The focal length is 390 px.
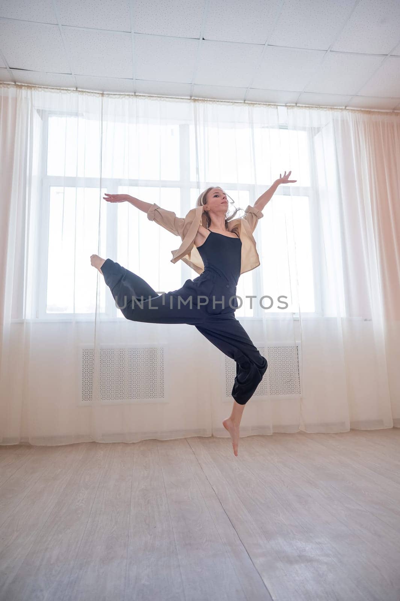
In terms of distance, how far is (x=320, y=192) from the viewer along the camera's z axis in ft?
12.2

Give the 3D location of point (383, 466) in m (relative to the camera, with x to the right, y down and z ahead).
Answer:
(1.08, 0.98, 2.30)

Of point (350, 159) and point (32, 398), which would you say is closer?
point (32, 398)

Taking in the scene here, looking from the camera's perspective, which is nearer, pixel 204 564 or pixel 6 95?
pixel 204 564

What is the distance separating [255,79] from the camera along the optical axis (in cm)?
334

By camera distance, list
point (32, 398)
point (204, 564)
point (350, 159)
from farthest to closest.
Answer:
1. point (350, 159)
2. point (32, 398)
3. point (204, 564)

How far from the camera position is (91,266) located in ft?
10.8

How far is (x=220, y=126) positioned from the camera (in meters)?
3.64

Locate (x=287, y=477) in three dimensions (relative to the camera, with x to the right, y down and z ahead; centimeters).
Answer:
(47, 96, 211)

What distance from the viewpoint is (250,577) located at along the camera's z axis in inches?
46.2

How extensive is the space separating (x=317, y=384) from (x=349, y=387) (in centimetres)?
33

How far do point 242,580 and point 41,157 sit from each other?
134 inches

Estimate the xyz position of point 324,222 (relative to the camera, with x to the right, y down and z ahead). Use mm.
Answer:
(1169, -731, 3666)

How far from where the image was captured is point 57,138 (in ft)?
11.2

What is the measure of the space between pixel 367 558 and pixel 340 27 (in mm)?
3213

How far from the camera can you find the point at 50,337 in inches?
126

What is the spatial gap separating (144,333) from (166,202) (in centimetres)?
116

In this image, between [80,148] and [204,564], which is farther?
[80,148]

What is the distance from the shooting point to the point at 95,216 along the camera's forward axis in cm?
333

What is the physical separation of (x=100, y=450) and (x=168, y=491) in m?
1.06

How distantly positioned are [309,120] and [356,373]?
2.42 meters

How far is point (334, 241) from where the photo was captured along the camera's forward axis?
363cm

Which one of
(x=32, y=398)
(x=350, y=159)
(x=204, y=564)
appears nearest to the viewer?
(x=204, y=564)
